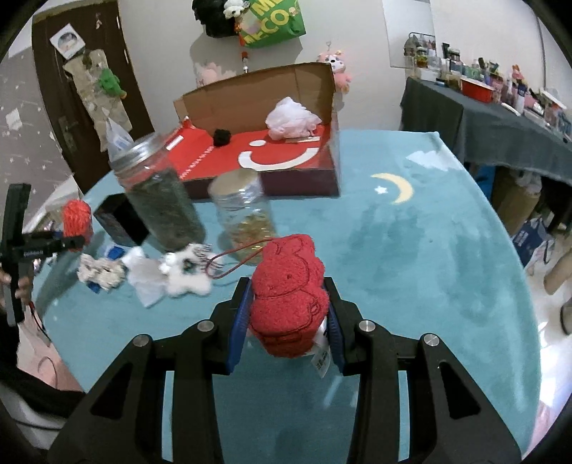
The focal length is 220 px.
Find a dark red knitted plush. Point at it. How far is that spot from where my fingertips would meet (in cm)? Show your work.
Where the fingertips would meet: pixel (286, 288), depth ≈ 12.9 cm
Dark red knitted plush: pixel (289, 309), depth ≈ 9.1 cm
Ahead = object depth − fingertip depth = 9.1 − 12.9 = -3.8 cm
Right of the fingertips ≈ 0.1 cm
Down from the fingertips ≈ -0.1 cm
Distance = √(ahead² + right² + down²) = √((-3.8)² + 0.1² + (-0.1)²) = 3.8 cm
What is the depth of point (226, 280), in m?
0.190
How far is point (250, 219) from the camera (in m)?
0.166
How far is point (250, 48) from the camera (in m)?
0.865
